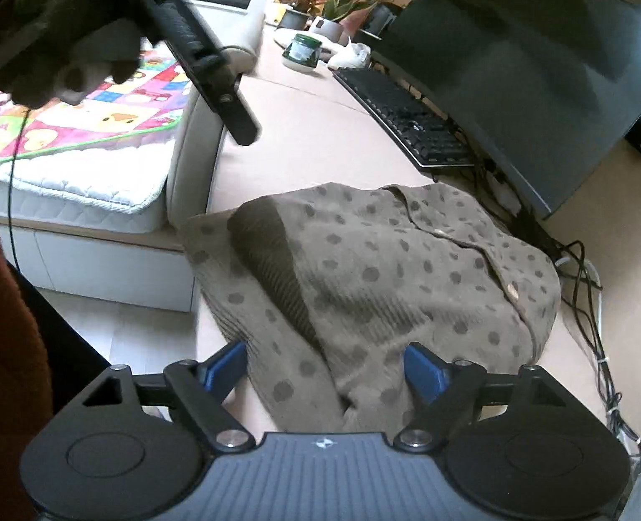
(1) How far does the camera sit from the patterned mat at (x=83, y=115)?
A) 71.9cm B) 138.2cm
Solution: A) 71.9cm
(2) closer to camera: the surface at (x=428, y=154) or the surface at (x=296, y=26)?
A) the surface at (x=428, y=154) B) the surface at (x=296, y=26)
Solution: A) the surface at (x=428, y=154)
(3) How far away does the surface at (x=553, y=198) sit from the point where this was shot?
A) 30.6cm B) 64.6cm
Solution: A) 30.6cm
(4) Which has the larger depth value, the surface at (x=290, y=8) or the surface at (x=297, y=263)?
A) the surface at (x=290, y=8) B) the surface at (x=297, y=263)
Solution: A) the surface at (x=290, y=8)
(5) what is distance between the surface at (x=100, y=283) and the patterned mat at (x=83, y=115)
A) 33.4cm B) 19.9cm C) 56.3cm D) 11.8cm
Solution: C) 56.3cm
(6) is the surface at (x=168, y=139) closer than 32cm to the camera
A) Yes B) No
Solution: B) No
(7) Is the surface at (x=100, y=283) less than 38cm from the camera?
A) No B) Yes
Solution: A) No
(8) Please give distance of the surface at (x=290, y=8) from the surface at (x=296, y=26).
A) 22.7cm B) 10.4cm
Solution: B) 10.4cm
